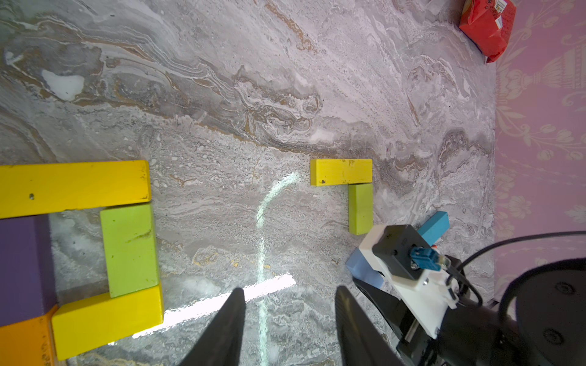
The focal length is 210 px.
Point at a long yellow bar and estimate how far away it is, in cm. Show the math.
Location: (73, 188)
Endpoints: (73, 163), (75, 209)
Apparent size = √((75 − 73)² + (209 − 163)²) = 46 px
Actual size ≈ 2.9 cm
Depth = focal length × actual size / apparent size = 210 × 2.9 / 46 = 13.2 cm
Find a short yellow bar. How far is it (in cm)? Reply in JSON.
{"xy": [340, 172], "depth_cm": 24.6}
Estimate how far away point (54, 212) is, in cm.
14.3
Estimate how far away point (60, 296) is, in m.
0.145
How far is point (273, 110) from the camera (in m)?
0.218
